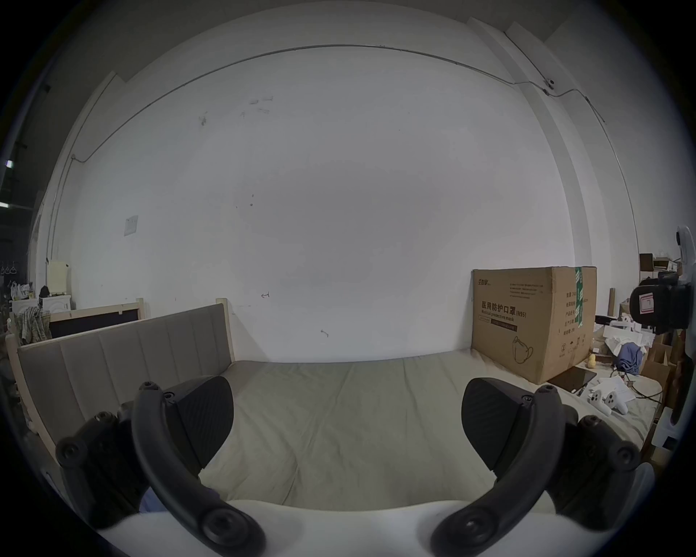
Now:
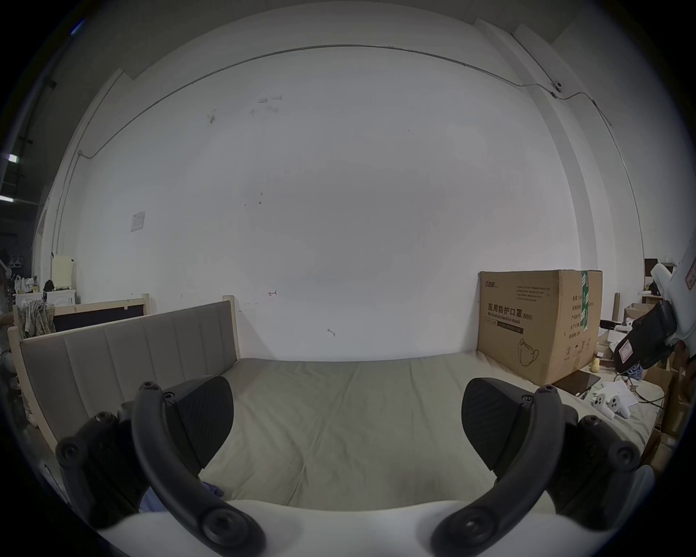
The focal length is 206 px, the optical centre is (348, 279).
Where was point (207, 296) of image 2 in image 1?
[200, 299]
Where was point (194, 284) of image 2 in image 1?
[187, 287]
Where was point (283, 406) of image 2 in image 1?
[277, 408]
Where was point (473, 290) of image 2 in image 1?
[466, 288]
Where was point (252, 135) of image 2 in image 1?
[243, 137]
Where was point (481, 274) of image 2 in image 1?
[474, 272]
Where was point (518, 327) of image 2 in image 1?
[512, 325]
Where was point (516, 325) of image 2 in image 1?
[510, 323]
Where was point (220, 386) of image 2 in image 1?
on the gripper
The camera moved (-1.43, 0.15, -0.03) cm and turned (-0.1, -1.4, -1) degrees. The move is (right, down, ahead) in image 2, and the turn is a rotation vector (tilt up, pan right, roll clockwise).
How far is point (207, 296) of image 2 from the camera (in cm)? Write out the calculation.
In image 1: (200, 299)
Lens distortion: too large to triangulate
Estimated depth ≈ 112.9 cm
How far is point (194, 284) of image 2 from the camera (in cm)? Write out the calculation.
In image 1: (187, 287)
Lens distortion: too large to triangulate
Estimated depth ≈ 112.7 cm
